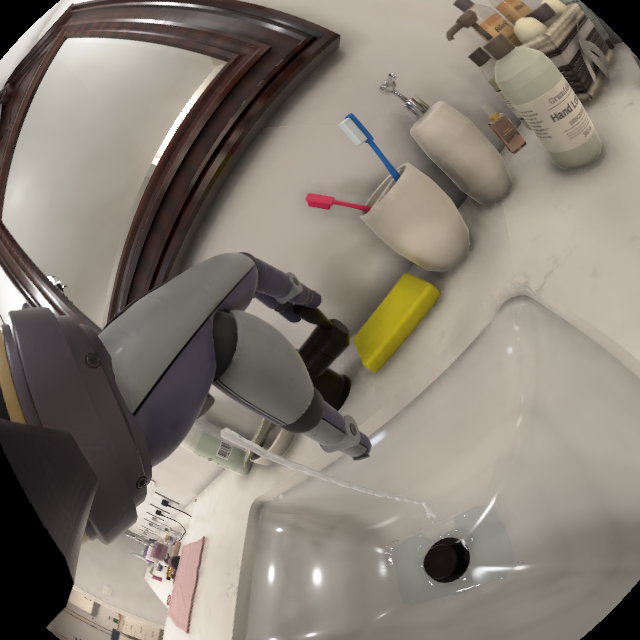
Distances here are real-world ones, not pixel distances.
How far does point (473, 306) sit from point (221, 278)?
19.6cm

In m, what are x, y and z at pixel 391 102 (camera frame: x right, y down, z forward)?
(0.094, -0.285, 0.228)

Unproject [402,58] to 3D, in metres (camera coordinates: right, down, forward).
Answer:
(0.114, -0.362, 0.191)

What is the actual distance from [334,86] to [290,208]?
184 mm

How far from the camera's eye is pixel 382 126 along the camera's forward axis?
0.803 feet

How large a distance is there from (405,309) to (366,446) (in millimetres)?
152

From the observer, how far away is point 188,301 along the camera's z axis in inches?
2.76

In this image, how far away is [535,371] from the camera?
16.4cm

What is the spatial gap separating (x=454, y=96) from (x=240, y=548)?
28.84 inches

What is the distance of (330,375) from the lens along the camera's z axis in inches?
11.38

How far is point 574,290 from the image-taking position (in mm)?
100

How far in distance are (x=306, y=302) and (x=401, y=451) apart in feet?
0.644

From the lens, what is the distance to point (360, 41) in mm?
181

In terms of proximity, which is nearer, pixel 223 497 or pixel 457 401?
pixel 457 401

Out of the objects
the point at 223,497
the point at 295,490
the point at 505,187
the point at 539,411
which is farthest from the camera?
the point at 223,497

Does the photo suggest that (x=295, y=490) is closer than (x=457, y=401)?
No

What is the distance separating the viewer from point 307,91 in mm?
223

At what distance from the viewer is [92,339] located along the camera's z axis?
0.142ft

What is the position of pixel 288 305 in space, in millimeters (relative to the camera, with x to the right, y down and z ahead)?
(-28, -13, 216)

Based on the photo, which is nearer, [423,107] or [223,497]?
[423,107]

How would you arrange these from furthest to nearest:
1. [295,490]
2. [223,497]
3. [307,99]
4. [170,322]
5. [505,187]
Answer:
[223,497] > [295,490] > [307,99] > [505,187] > [170,322]

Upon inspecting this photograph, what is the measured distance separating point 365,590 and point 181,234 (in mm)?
528

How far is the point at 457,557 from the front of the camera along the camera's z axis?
0.149 meters
